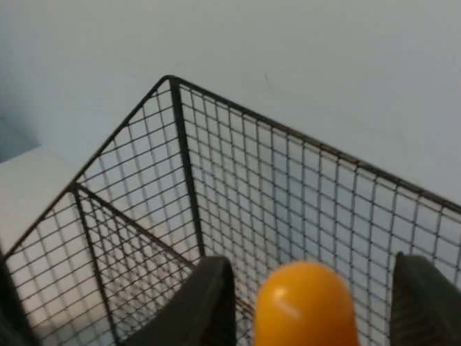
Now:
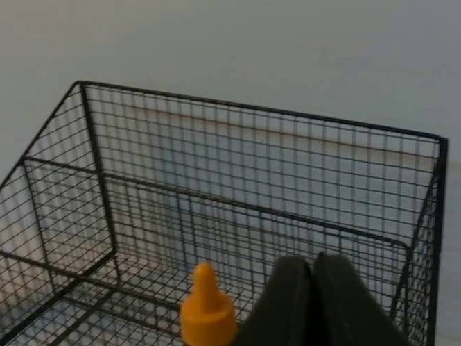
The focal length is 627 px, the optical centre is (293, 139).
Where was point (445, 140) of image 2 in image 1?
out of view
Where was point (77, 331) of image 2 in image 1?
out of view
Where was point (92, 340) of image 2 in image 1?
out of view
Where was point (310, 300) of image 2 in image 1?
on the gripper
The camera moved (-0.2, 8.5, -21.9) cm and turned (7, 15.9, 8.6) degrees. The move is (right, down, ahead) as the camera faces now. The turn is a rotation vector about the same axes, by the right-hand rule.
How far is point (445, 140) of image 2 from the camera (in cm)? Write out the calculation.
Same point in image 1: out of view, so can't triangulate
Depth ~ 51.5 cm
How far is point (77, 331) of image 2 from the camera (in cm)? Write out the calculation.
Same point in image 1: out of view, so can't triangulate
Depth ~ 62.8 cm
